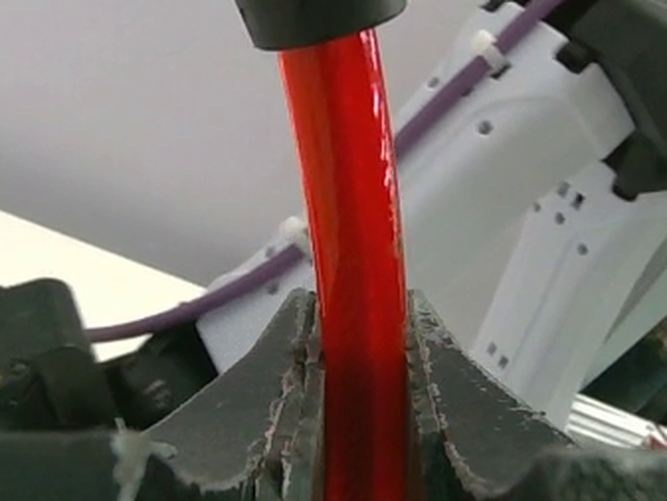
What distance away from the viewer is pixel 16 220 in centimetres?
64.2

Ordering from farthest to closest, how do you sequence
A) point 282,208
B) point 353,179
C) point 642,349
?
1. point 642,349
2. point 282,208
3. point 353,179

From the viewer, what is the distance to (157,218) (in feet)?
2.34

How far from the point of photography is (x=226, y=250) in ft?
2.43

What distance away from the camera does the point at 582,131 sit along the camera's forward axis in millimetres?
276

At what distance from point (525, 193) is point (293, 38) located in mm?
219

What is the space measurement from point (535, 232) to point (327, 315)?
0.27 metres

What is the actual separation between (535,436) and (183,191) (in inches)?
25.52

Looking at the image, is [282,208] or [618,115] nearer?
[618,115]

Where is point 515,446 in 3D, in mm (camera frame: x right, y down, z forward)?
(18, 19, 75)

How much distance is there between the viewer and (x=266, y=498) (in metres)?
0.07

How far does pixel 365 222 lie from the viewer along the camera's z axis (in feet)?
0.32

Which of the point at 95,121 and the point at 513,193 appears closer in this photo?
the point at 513,193

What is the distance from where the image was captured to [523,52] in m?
0.27

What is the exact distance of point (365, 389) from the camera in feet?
0.35

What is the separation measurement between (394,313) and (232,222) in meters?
0.63

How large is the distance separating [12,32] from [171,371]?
1.381 ft

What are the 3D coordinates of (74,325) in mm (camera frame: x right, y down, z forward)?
(-85, 24, 258)

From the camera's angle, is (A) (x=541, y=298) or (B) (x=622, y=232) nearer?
(B) (x=622, y=232)

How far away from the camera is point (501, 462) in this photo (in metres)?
0.07

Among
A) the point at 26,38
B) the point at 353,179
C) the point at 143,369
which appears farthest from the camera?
the point at 26,38

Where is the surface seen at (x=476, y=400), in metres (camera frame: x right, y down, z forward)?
(0.016, 0.017, 0.090)

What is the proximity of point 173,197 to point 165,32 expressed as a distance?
5.87 inches
